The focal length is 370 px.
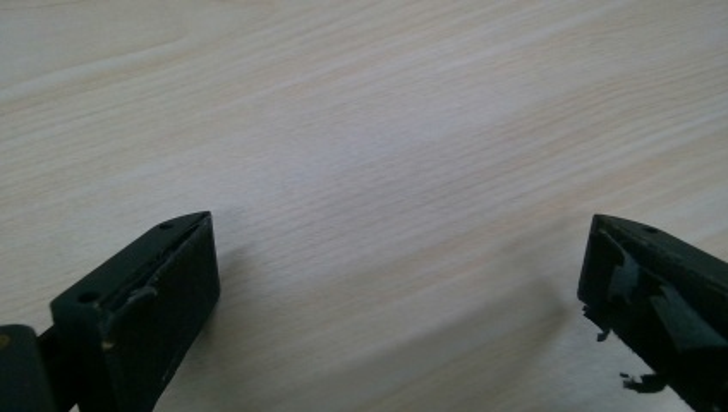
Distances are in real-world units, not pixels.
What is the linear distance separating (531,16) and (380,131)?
80 millimetres

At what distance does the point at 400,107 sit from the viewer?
0.130 metres

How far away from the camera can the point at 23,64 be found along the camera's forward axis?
12.9 centimetres

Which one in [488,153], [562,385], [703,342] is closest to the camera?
[703,342]

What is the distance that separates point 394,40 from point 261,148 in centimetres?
6.4

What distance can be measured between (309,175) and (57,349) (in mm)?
76

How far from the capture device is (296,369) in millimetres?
103

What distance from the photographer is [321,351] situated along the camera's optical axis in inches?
4.12

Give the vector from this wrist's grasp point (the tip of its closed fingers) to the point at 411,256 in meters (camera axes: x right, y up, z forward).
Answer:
(0.005, -0.008, 0.001)

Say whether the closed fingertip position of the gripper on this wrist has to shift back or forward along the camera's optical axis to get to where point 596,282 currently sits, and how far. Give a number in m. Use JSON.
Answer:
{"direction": "back", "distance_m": 0.029}

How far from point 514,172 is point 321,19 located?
0.090 meters

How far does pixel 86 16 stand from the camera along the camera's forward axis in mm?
136

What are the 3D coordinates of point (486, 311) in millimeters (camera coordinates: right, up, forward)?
(36, -31, 110)

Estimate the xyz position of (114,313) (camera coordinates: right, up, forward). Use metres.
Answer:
(-0.039, -0.017, 0.058)

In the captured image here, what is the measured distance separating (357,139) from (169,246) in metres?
0.070

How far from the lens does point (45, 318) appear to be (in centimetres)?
10.6

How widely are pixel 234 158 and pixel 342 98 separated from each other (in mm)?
42

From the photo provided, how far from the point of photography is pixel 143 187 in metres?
0.117

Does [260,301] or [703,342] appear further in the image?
[260,301]

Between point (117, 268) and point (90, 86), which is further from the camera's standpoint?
point (90, 86)

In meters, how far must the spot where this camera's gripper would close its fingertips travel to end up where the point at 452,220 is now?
0.019

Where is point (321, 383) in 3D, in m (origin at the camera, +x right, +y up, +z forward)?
(-0.012, -0.049, 0.102)

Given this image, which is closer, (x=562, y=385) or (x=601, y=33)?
(x=562, y=385)

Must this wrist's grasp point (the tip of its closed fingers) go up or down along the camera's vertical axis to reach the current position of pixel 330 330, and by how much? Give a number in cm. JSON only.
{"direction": "down", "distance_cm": 2.8}

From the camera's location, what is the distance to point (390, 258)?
11.4 cm

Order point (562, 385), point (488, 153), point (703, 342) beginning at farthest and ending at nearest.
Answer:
point (488, 153)
point (562, 385)
point (703, 342)

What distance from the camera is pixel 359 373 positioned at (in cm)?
10.3
